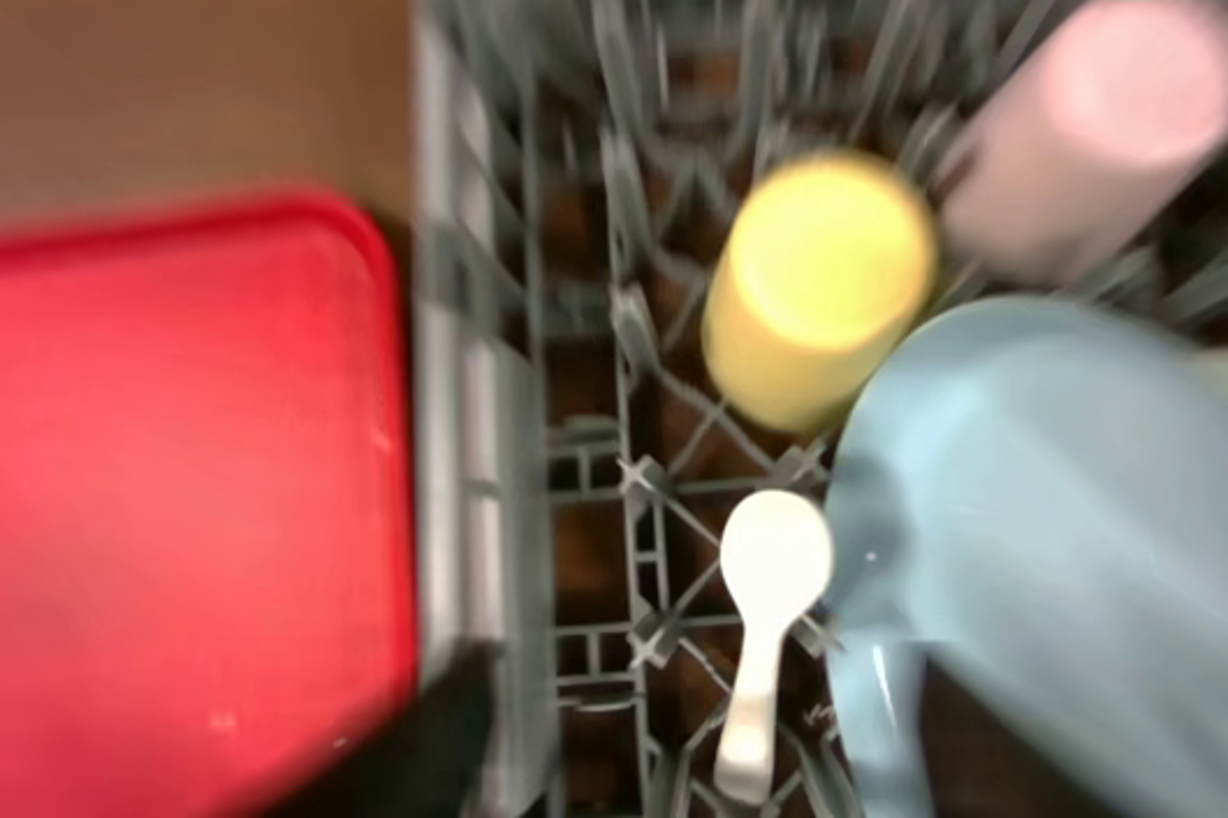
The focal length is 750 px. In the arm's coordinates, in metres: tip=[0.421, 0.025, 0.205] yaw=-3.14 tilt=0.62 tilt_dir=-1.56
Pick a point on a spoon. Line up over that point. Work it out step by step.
Spoon: at (761, 610)
Where the gripper would land: (703, 586)
Offset right in the picture: about 0.018 m
Offset up in the picture: about -0.004 m
Picture right, in the arm's axes = (cos(yaw), sin(yaw)) = (cos(-3.14), sin(-3.14)) = (-1.000, -0.002)
Picture up, in the arm's axes = (-sin(yaw), cos(yaw)) = (0.002, -1.000)
Move = offset right * picture right + offset up * picture up = 0.018 * (-1.000, -0.002) + (-0.004) * (0.002, -1.000) = (-0.018, 0.004) m
Goal = tip + move = (0.421, 0.025) + (-0.018, 0.004) = (0.403, 0.029) m
Length of the move = sqrt((-0.018)^2 + 0.004^2) = 0.018 m
Lined up before moving (within 0.02 m)? 0.018 < 0.02, so yes
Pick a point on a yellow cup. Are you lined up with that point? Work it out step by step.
Yellow cup: at (819, 276)
Where the gripper would land: (703, 586)
Offset right in the picture: about 0.031 m
Offset up in the picture: about 0.089 m
Picture right, in the arm's axes = (cos(yaw), sin(yaw)) = (cos(-3.14), sin(-3.14)) = (-1.000, -0.002)
Picture up, in the arm's axes = (-sin(yaw), cos(yaw)) = (0.002, -1.000)
Move = offset right * picture right + offset up * picture up = 0.031 * (-1.000, -0.002) + 0.089 * (0.002, -1.000) = (-0.031, -0.089) m
Goal = tip + move = (0.421, 0.025) + (-0.031, -0.089) = (0.390, -0.064) m
Length of the move = sqrt((-0.031)^2 + (-0.089)^2) = 0.094 m
Lined up (within 0.02 m)? 0.094 >= 0.02, so no
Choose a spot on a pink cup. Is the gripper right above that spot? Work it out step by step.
Pink cup: at (1101, 112)
Where the gripper would land: (703, 586)
Offset right in the picture: about 0.111 m
Offset up in the picture: about 0.136 m
Picture right, in the arm's axes = (cos(yaw), sin(yaw)) = (cos(-3.14), sin(-3.14)) = (-1.000, -0.002)
Picture up, in the arm's axes = (-sin(yaw), cos(yaw)) = (0.002, -1.000)
Move = offset right * picture right + offset up * picture up = 0.111 * (-1.000, -0.002) + 0.136 * (0.002, -1.000) = (-0.111, -0.136) m
Goal = tip + move = (0.421, 0.025) + (-0.111, -0.136) = (0.310, -0.111) m
Length of the move = sqrt((-0.111)^2 + (-0.136)^2) = 0.176 m
Lined up (within 0.02 m)? 0.176 >= 0.02, so no
